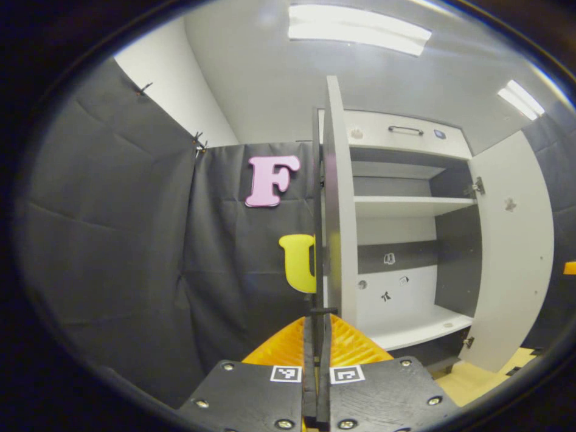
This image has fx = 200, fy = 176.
Measured from the camera, the spot at pixel (463, 141) is 39.7 cm away.
Of the spot at pixel (264, 94) and the spot at pixel (447, 306), the one nearer the lens is the spot at pixel (447, 306).
Of the pair the spot at pixel (175, 213) and the spot at pixel (157, 239), the one farther out is the spot at pixel (175, 213).
The Euclidean distance from the spot at pixel (157, 239) to the spot at pixel (463, 141) measures 120.1 cm.
